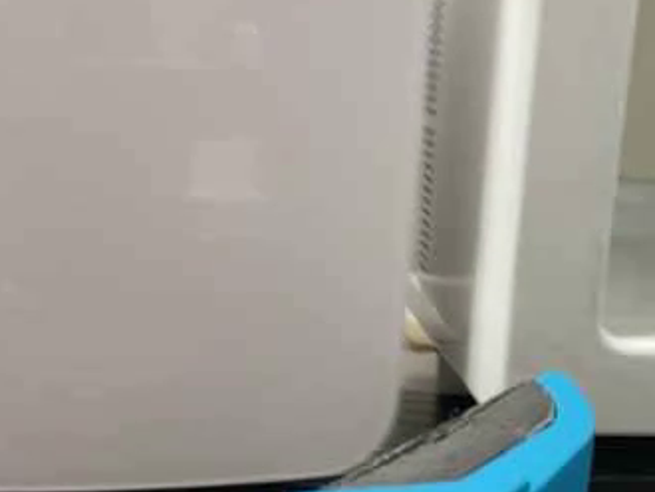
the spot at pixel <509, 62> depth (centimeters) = 29.1
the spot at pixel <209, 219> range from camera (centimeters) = 32.5
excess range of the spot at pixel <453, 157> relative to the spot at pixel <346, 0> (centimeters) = 5.0
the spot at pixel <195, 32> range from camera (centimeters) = 31.3
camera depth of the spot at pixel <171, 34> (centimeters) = 31.4
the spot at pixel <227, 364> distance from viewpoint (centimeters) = 33.5
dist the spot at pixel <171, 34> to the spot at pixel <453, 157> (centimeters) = 11.5
